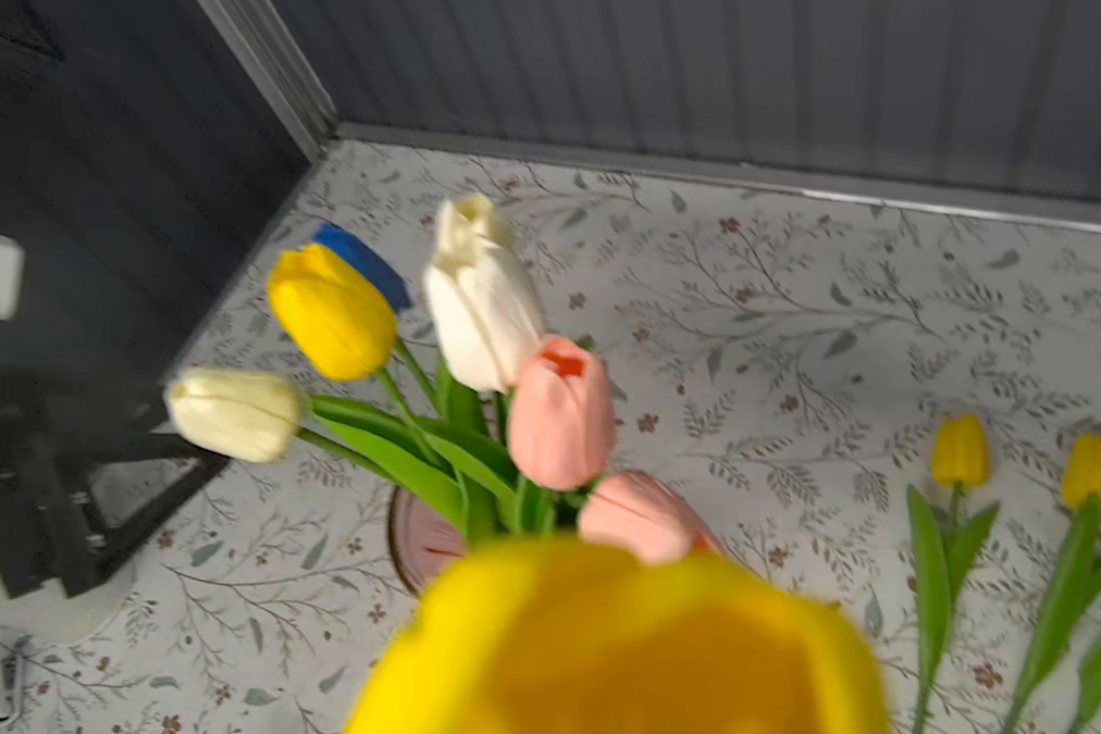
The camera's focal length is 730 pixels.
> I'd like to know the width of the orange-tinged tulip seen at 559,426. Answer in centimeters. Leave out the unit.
3.2
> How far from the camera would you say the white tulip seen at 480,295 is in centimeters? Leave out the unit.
22.1
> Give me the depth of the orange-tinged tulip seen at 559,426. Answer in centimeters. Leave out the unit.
22.1
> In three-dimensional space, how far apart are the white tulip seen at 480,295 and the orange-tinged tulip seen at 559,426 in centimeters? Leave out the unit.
4.4
